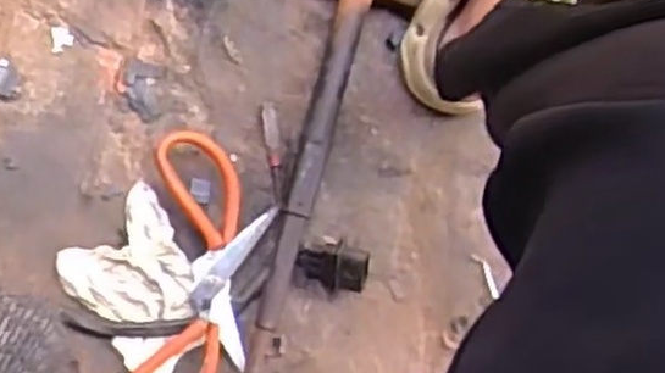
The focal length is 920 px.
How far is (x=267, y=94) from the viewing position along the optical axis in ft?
2.444

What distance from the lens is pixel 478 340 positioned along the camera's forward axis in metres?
0.381

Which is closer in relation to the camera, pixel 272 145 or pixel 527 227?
pixel 527 227

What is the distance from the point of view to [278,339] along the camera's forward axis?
0.713m

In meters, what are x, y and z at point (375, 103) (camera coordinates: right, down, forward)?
(0.035, -0.068, 0.760)

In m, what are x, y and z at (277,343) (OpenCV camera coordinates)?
(-0.043, 0.122, 0.713)

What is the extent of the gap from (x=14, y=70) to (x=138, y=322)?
0.722ft

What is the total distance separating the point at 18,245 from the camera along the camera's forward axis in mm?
688

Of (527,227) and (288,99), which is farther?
(288,99)

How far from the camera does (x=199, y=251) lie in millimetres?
710

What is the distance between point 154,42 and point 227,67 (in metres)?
0.062

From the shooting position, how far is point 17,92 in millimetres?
703

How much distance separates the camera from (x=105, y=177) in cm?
71.2

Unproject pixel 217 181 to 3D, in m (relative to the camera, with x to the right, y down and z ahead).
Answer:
(-0.091, -0.004, 0.727)

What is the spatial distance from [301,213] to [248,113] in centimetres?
9.5

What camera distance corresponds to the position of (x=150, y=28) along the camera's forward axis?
28.84 inches

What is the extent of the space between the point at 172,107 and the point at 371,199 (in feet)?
0.579

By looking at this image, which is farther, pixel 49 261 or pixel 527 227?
pixel 49 261

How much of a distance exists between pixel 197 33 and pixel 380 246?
22.7 cm

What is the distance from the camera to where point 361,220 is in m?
0.746
